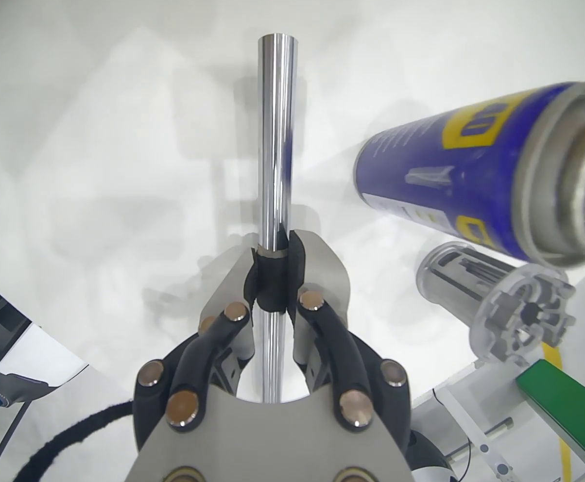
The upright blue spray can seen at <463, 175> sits 6.6 centimeters from the camera.
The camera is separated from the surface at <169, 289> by 14.5 centimeters.
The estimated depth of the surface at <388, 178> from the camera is 10.5 centimeters.
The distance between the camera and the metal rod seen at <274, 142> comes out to 10.1 centimeters.
